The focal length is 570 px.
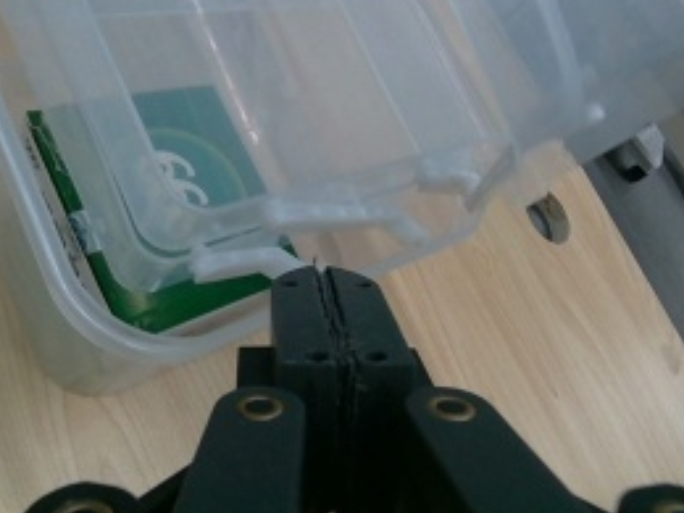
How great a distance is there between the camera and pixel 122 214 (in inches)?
6.59

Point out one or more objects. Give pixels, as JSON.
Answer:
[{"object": "inner tray", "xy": [332, 206]}]

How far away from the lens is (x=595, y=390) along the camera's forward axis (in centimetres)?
42.4

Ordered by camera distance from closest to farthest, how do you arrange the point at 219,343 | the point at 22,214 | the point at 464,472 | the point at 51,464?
the point at 464,472 < the point at 22,214 < the point at 219,343 < the point at 51,464

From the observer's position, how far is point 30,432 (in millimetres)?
210

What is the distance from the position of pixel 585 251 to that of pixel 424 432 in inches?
17.92

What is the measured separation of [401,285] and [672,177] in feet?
6.471

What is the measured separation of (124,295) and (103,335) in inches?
1.09

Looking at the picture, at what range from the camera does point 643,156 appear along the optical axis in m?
1.811

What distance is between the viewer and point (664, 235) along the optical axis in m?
1.856

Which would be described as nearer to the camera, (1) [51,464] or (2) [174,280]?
(2) [174,280]

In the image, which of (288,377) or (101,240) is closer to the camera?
(288,377)

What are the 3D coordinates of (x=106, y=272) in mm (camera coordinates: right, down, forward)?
(-74, 5, 172)

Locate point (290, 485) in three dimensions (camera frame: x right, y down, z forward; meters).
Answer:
(-0.005, 0.023, 0.058)

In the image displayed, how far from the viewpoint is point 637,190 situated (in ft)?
6.167

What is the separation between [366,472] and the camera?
0.082 m

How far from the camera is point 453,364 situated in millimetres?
358

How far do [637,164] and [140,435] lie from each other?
189.9 centimetres
